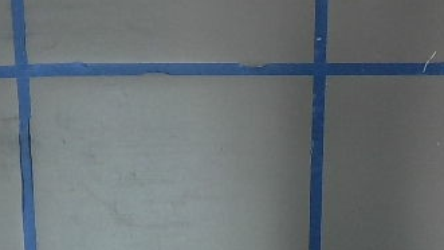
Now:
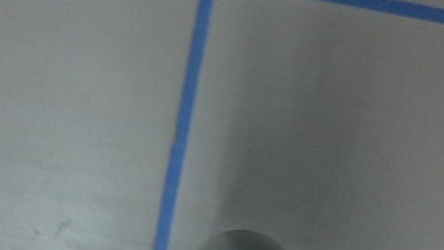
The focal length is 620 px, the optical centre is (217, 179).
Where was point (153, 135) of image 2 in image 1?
out of view
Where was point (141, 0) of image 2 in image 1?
out of view
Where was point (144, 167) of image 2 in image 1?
out of view
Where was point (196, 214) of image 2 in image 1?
out of view
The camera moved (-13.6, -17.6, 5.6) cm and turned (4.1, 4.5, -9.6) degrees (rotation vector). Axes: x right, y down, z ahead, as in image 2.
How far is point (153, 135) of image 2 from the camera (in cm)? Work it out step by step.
Match in image 1: out of view, so can't triangulate
Estimated depth ≈ 42.7 cm
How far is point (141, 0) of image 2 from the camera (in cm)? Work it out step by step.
Match in image 1: out of view, so can't triangulate
Estimated depth ≈ 41.7 cm
